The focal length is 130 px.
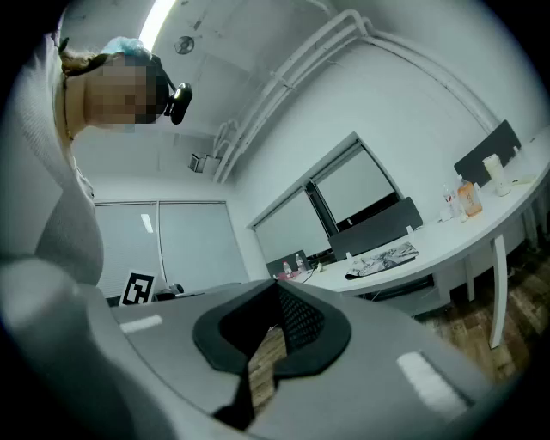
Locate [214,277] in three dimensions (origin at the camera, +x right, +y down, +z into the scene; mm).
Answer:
(-928, 870, 1678)

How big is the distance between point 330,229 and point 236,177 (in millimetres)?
2067

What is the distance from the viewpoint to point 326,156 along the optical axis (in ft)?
4.126

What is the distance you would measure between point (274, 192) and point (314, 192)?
0.550 meters

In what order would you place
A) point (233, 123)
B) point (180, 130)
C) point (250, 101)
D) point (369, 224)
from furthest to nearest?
1. point (180, 130)
2. point (233, 123)
3. point (250, 101)
4. point (369, 224)

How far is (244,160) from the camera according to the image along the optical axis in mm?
2320

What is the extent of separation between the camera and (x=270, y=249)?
2106mm

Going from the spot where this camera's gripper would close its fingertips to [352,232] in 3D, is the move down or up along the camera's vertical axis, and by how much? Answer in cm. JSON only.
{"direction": "down", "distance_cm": 7.7}

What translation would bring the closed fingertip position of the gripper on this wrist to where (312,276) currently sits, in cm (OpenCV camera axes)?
(30.8, 46.6, 95.8)

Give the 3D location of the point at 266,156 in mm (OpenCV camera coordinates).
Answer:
(-174, -928, 1869)

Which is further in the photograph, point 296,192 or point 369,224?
point 296,192

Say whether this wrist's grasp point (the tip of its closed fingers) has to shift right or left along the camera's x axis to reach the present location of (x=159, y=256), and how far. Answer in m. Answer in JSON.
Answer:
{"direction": "left", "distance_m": 1.586}

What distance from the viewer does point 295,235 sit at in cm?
174.3

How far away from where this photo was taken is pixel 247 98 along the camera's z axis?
1732 mm

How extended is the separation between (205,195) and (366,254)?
8.051ft

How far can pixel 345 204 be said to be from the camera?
1304 millimetres

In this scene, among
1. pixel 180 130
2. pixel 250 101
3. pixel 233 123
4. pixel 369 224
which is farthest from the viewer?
pixel 180 130

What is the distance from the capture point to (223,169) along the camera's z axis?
7.582 ft

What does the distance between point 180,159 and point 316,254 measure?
2954 mm

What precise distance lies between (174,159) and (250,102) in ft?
5.906

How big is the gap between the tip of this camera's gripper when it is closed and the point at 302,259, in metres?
1.401

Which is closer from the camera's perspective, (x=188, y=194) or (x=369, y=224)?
(x=369, y=224)

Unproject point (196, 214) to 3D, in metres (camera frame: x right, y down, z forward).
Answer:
(-1.349, -0.050, 1.929)

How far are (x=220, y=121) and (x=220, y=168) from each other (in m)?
1.020

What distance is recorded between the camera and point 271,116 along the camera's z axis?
1776mm

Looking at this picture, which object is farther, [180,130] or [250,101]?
[180,130]

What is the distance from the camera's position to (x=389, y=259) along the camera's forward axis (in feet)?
1.825
